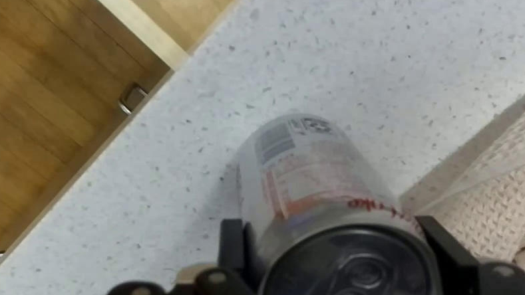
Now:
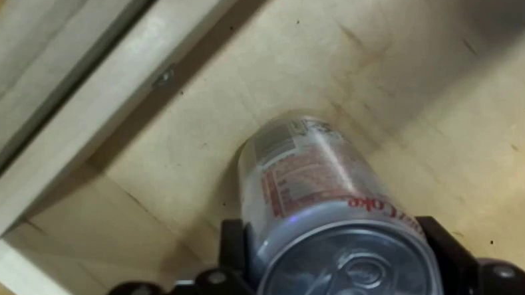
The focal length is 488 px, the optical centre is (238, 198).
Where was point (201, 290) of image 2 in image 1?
on the gripper
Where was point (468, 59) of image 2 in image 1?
out of view
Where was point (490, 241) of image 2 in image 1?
out of view
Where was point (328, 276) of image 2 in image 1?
moved
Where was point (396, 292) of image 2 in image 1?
moved
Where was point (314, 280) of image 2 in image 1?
moved
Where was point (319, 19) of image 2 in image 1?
out of view
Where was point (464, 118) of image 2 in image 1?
out of view
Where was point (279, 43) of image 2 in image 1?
out of view
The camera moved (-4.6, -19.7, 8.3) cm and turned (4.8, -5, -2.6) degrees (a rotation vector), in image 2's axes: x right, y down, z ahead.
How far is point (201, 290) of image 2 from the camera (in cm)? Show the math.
Match in image 1: it moves with the camera, so can't triangulate
Depth: about 12.0 cm
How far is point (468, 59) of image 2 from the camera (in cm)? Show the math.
Match in image 1: out of view, so can't triangulate
Depth: about 21.2 cm
